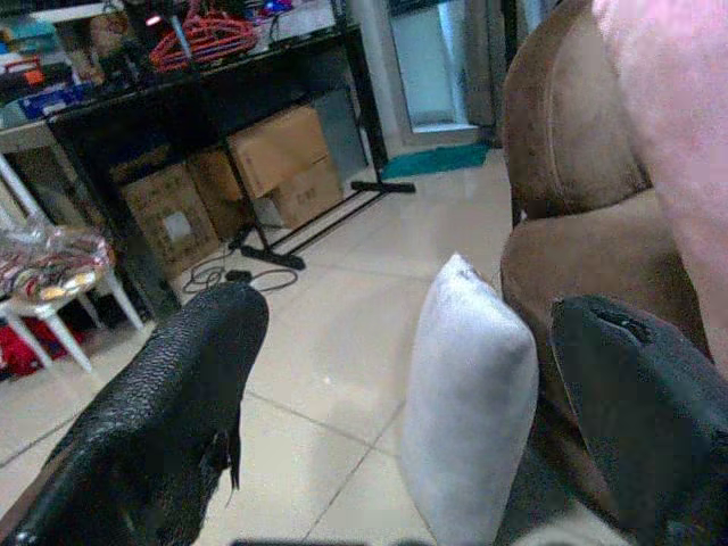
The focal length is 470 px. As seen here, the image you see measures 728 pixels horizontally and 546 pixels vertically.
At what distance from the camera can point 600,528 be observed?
0.655 metres

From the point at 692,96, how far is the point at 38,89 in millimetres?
1763

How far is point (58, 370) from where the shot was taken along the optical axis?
1.361 metres

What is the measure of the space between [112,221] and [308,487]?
36.68 inches

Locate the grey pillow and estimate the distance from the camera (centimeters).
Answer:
[466, 399], 56.0 centimeters

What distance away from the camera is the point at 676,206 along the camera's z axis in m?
0.332

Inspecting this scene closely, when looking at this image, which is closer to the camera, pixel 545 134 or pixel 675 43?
pixel 675 43

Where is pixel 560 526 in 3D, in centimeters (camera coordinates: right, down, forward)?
(27.6, 36.9, 67.2)

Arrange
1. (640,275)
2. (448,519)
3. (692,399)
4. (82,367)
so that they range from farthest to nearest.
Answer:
1. (82,367)
2. (448,519)
3. (640,275)
4. (692,399)

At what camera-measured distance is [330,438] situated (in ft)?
3.002

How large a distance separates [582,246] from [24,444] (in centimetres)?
130.8

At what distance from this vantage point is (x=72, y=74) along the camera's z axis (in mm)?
1539

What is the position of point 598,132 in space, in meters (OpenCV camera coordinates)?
(0.332, -0.204, 0.672)

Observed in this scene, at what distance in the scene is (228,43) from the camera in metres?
1.372

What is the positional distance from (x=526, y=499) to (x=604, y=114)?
0.591 metres

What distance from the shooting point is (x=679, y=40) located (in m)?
0.307

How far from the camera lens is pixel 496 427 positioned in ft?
1.826
